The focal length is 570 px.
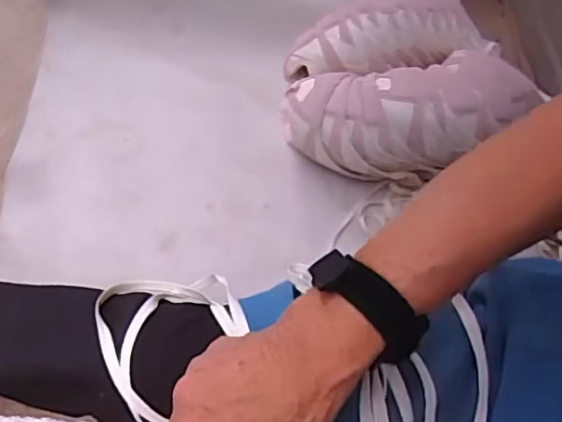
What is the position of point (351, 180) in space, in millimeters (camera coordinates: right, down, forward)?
(99, -48, 870)

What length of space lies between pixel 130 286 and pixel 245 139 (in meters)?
0.452

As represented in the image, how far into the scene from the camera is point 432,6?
2.900ft

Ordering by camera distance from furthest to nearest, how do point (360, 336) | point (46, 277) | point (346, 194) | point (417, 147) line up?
point (346, 194), point (417, 147), point (46, 277), point (360, 336)

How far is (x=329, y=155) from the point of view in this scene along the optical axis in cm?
81.5

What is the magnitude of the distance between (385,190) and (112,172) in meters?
0.401

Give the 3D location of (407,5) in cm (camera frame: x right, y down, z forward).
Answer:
(18.6, -31.3, 87.2)

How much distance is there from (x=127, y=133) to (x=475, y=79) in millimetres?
495

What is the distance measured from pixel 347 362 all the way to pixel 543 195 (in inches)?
4.80

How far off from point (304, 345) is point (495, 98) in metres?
0.596

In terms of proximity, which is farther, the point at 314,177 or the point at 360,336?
the point at 314,177

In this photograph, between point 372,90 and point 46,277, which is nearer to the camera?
point 46,277

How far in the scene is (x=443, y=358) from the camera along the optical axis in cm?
38.0

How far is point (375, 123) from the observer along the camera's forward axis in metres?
0.766

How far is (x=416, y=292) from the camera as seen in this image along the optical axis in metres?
0.298

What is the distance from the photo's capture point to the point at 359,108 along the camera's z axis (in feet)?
2.529

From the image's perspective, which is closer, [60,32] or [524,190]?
[524,190]

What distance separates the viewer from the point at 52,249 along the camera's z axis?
0.711m

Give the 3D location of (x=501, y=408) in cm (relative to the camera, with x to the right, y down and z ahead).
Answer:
(12.3, 11.1, 36.6)

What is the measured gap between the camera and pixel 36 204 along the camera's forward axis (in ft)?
2.432

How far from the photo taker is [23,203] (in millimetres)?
735

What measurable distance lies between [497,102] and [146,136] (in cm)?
49.5

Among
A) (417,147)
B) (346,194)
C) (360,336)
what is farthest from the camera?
(346,194)
